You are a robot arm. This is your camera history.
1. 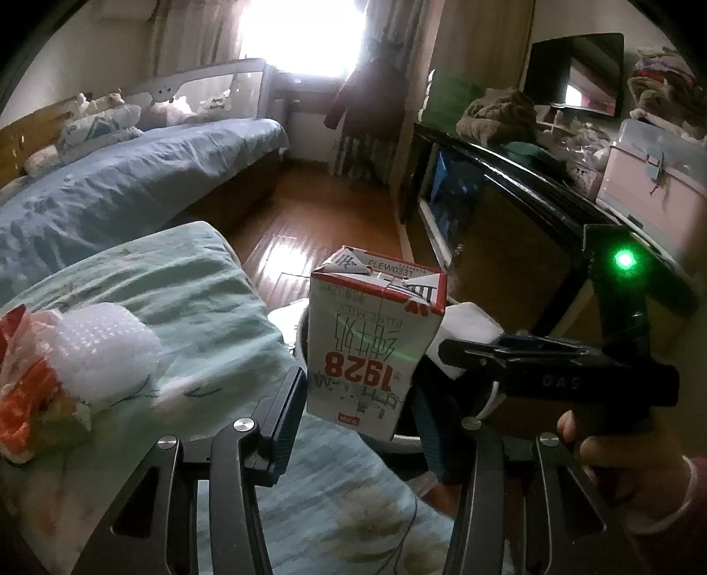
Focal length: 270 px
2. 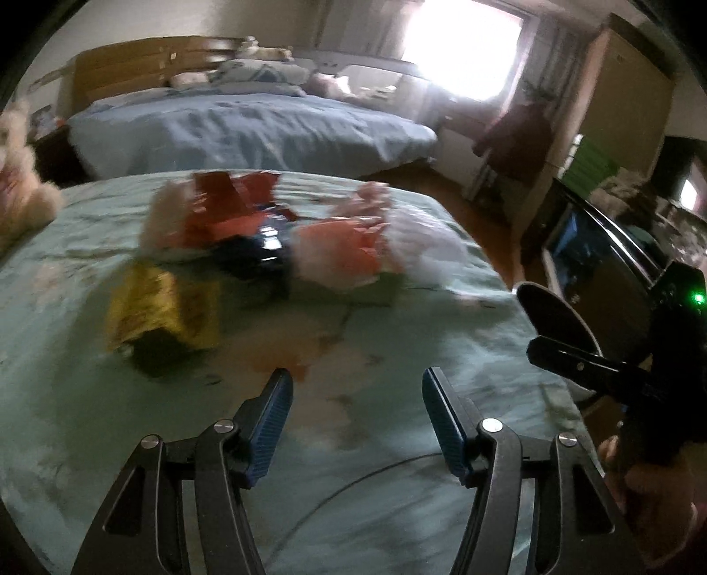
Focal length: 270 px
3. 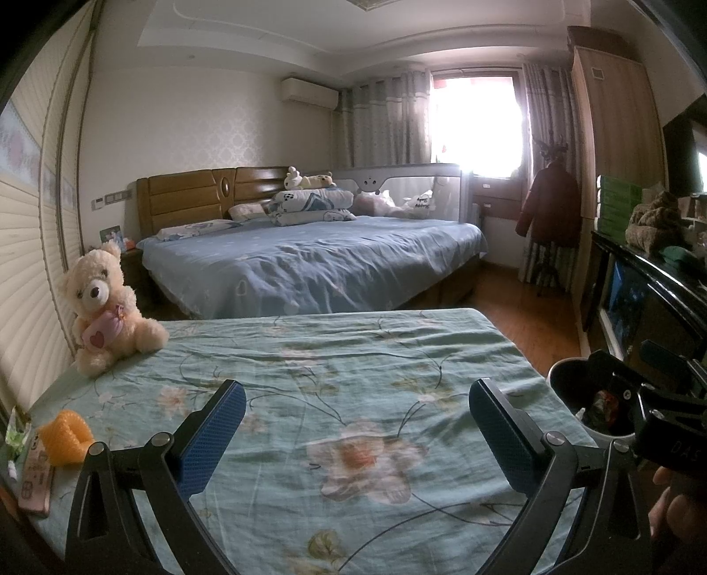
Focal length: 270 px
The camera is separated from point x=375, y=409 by 306 millimetres.
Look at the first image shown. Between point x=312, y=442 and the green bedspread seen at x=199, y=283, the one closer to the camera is point x=312, y=442.
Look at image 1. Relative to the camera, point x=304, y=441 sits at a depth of 161 millimetres.
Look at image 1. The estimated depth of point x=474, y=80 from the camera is 894 millimetres.
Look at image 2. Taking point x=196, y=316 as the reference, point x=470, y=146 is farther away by 1787 millimetres.
